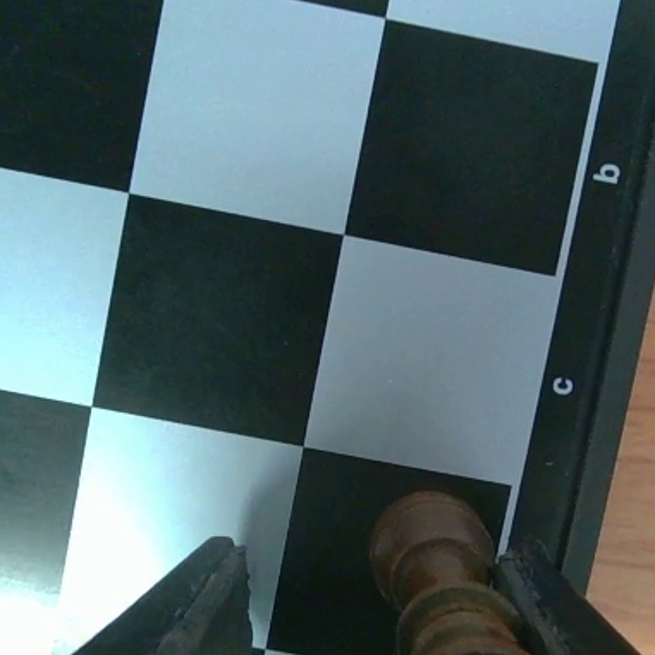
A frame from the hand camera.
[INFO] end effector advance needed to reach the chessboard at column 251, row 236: 1 inch.
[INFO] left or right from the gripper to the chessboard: Left.
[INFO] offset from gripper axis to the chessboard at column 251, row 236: Shift 1.9 cm to the left and 4.3 cm up.
